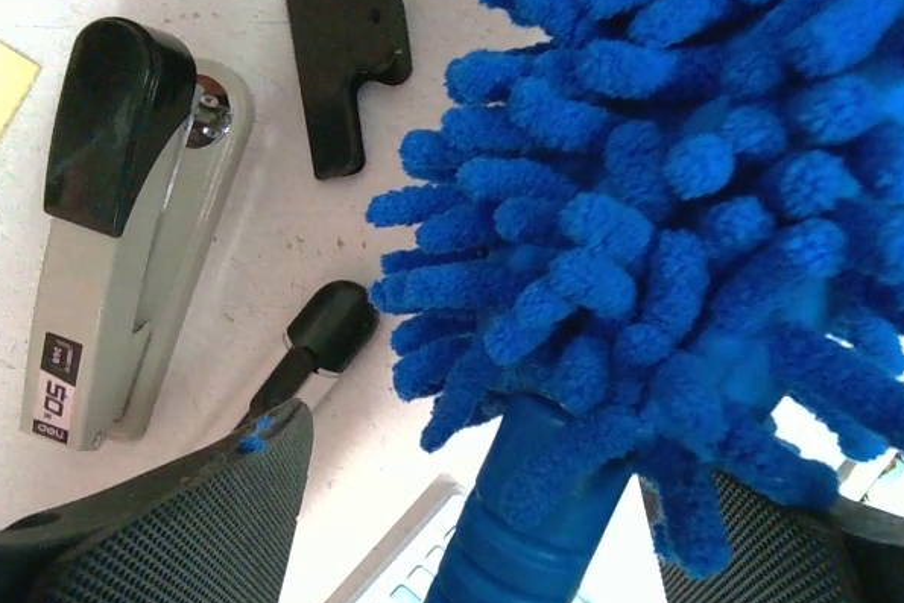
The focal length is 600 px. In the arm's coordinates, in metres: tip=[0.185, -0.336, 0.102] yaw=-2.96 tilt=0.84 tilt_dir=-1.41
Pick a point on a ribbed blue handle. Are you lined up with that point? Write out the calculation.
Ribbed blue handle: at (505, 585)
Where the gripper would land if it went straight down: (470, 414)
Offset right in the image ~ 0.004 m
Offset up in the image ~ -0.020 m
Image right, in the arm's axes = (cos(yaw), sin(yaw)) = (cos(-2.96), sin(-2.96)) = (-0.984, -0.181)
Image up, in the arm's axes = (-sin(yaw), cos(yaw)) = (0.181, -0.984)
Move = offset right * image right + offset up * image up = 0.004 * (-0.984, -0.181) + (-0.020) * (0.181, -0.984) = (-0.008, 0.019) m
Target = tip + move = (0.185, -0.336) + (-0.008, 0.019) = (0.177, -0.317) m
Length of the move = sqrt((-0.008)**2 + 0.019**2) = 0.021 m
Lined up (within 0.02 m)? 0.021 >= 0.02, so no
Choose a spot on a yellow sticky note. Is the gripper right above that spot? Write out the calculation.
Yellow sticky note: at (15, 88)
Where the gripper would land if it went straight down: (470, 414)
Offset right in the image ~ -0.175 m
Offset up in the image ~ 0.114 m
Image right, in the arm's axes = (cos(yaw), sin(yaw)) = (cos(-2.96), sin(-2.96)) = (-0.984, -0.181)
Image up, in the arm's axes = (-sin(yaw), cos(yaw)) = (0.181, -0.984)
Move = offset right * image right + offset up * image up = -0.175 * (-0.984, -0.181) + 0.114 * (0.181, -0.984) = (0.193, -0.081) m
Target = tip + move = (0.185, -0.336) + (0.193, -0.081) = (0.378, -0.417) m
Length of the move = sqrt(0.193**2 + (-0.081)**2) = 0.209 m
Lined up (within 0.02 m)? 0.209 >= 0.02, so no
